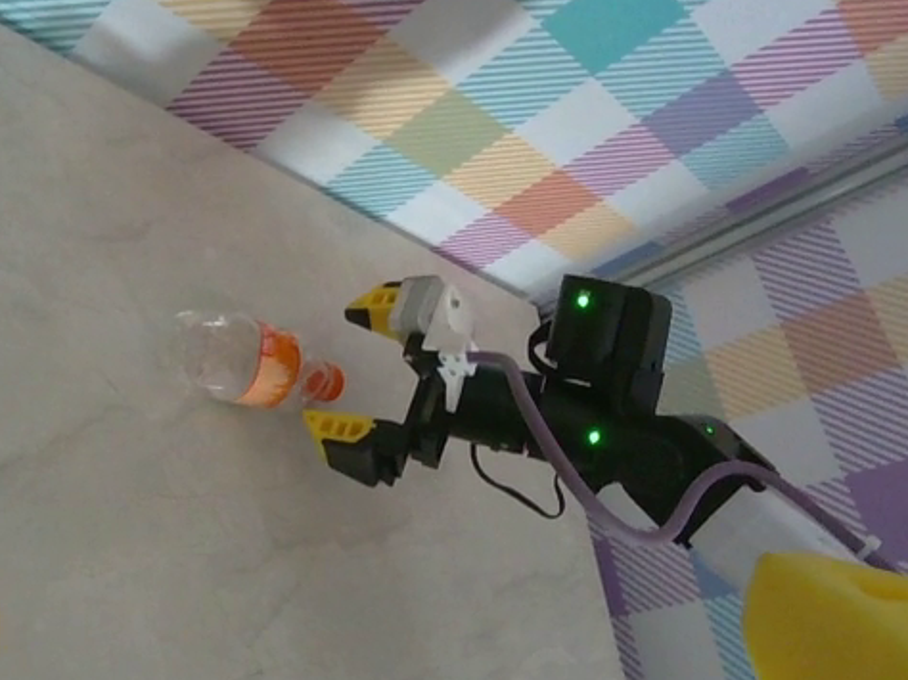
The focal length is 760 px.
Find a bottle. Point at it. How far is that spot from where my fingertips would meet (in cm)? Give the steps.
Where the fingertips would meet: pixel (367, 595), depth ≈ 9.3 cm
Bottle: pixel (242, 361), depth ≈ 49.3 cm
Ahead = object depth - fingertip depth = 49.3 - 9.3 = 40.0 cm
Right of the fingertips ≈ -7.8 cm
Down from the fingertips ≈ -0.2 cm
Distance = √(ahead² + right² + down²) = √(40.0² + (-7.8)² + (-0.2)²) = 40.8 cm
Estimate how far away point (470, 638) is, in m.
0.621
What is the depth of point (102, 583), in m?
0.416
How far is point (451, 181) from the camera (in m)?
0.761
